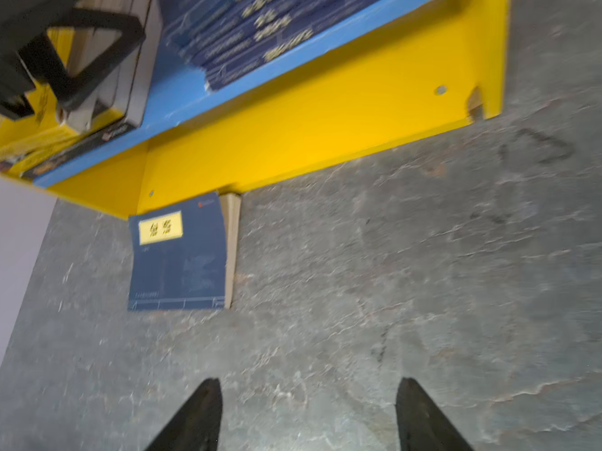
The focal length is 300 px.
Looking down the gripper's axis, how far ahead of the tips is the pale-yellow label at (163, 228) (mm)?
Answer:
The along-axis distance from the fingertips to the pale-yellow label at (163, 228) works out to 308 millimetres.
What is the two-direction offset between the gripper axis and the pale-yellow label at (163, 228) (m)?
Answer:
Aligning the claw with the pale-yellow label at (163, 228) in the gripper's frame takes 0.199 metres to the left and 0.102 metres down.
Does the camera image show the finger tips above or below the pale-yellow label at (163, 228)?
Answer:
The finger tips appear below the pale-yellow label at (163, 228) in the camera image.
